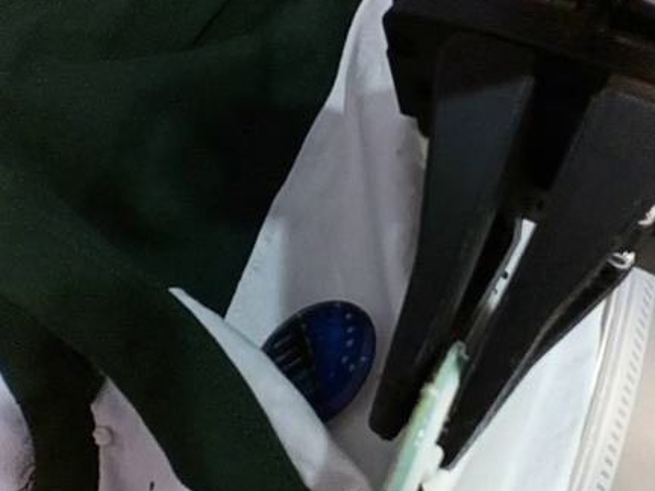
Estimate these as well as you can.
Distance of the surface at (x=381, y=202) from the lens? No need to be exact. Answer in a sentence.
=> From the viewpoint of this photo, the surface at (x=381, y=202) is 0.22 m away.
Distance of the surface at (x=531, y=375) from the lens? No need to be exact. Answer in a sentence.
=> From the viewpoint of this photo, the surface at (x=531, y=375) is 0.28 m away.
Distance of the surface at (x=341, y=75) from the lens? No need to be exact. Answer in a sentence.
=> From the viewpoint of this photo, the surface at (x=341, y=75) is 0.20 m away.
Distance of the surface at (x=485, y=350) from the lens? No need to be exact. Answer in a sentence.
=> From the viewpoint of this photo, the surface at (x=485, y=350) is 0.08 m away.
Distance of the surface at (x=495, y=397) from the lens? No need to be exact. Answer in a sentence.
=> From the viewpoint of this photo, the surface at (x=495, y=397) is 0.08 m away.
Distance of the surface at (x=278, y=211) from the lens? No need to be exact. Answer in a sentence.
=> From the viewpoint of this photo, the surface at (x=278, y=211) is 0.18 m away.
